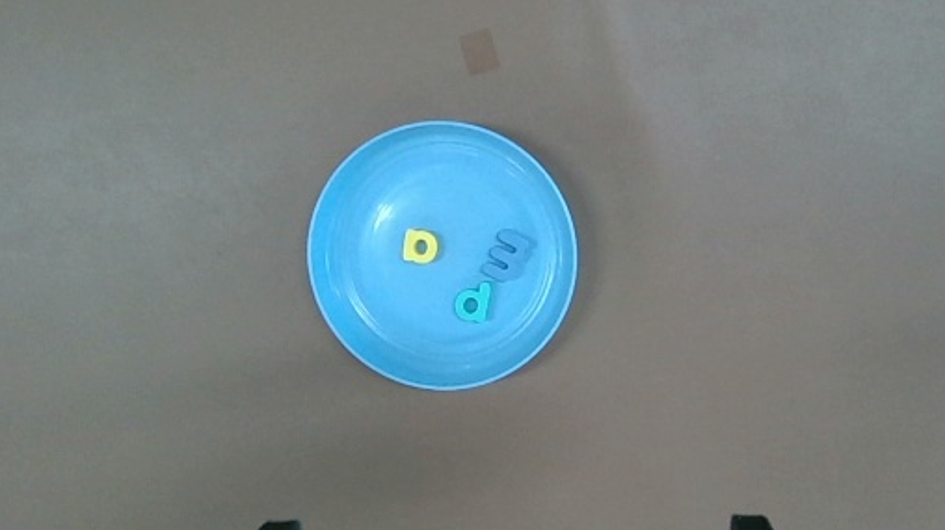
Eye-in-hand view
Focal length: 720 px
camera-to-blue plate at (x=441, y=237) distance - 21 inches
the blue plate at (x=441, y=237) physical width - 8 inches
